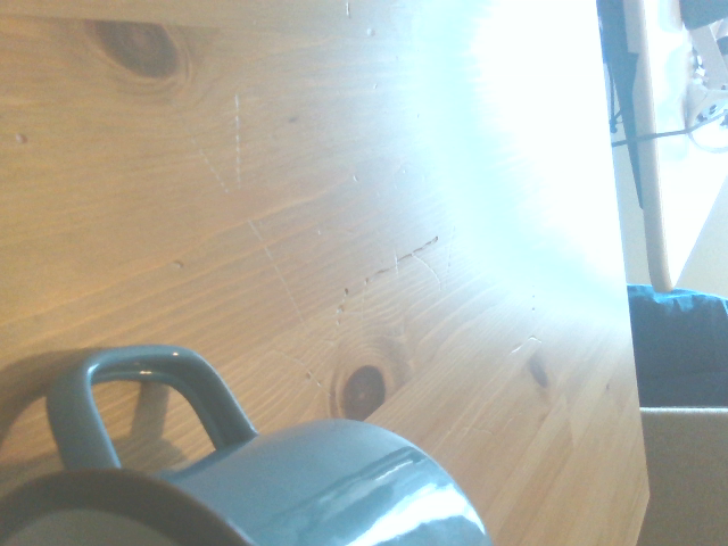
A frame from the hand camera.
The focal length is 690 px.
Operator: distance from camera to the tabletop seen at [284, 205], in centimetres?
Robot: 22.4 cm, roughly.
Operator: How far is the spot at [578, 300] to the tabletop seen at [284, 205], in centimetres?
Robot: Estimated: 37.6 cm.
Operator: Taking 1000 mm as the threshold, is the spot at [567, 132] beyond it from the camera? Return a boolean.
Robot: false
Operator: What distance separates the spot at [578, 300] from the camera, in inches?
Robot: 21.3 in, roughly.
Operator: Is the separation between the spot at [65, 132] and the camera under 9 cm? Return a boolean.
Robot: false
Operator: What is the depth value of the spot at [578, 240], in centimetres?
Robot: I'd say 55.3 cm.
